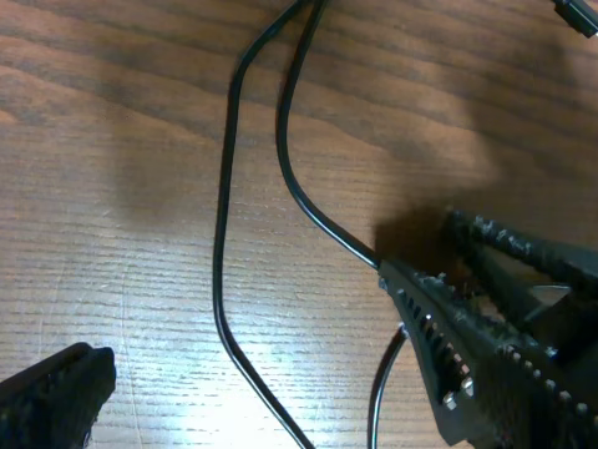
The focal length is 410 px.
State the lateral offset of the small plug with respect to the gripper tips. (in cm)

Right by 14.4 cm

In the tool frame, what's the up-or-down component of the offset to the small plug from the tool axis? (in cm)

Up by 7.6 cm

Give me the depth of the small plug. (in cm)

19.5 cm

